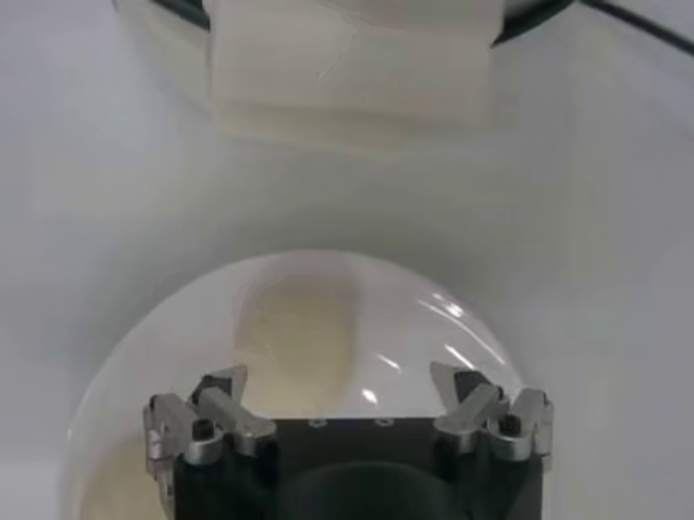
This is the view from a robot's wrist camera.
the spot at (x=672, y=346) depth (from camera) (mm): 364
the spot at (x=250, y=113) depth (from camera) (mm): 315
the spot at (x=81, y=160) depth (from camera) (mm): 296
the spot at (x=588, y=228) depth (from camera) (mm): 354
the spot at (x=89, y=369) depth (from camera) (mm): 293
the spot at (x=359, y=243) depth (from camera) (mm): 326
